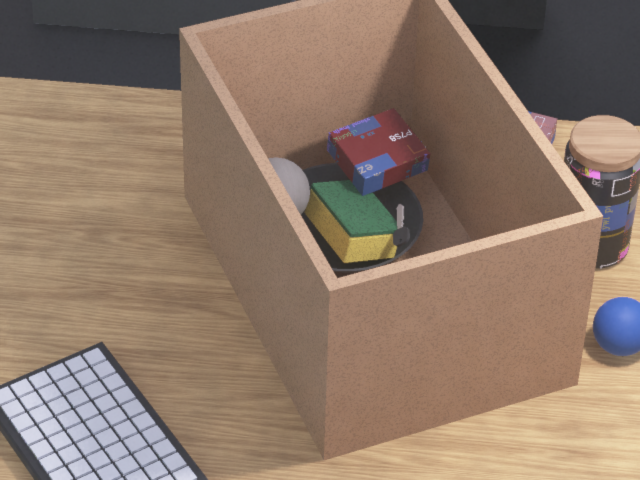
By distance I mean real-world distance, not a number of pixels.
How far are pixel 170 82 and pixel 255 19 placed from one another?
5.154 feet

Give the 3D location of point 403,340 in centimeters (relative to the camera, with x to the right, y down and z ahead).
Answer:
(7.4, 8.9, 194.6)

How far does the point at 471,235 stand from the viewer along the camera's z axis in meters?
2.22

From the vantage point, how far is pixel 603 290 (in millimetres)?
2183

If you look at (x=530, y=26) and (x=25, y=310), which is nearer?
(x=25, y=310)

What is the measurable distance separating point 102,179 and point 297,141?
20.7cm

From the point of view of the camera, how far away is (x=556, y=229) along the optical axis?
192.6 centimetres

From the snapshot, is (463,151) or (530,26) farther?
(530,26)

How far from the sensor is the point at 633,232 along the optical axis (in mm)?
2244

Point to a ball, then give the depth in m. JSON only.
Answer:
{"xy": [618, 326], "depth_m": 2.081}

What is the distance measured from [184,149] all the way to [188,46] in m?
0.15

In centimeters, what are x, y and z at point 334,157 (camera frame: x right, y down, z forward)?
(1.5, -8.3, 221.6)

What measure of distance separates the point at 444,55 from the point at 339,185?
166 mm

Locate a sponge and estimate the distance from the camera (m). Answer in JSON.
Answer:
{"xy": [351, 221], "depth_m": 2.146}

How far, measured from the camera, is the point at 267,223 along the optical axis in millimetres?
1995

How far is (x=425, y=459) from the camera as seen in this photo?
2021 millimetres

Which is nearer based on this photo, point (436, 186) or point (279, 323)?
point (279, 323)

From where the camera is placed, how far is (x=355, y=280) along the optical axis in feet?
6.15

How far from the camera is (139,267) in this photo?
7.196 feet
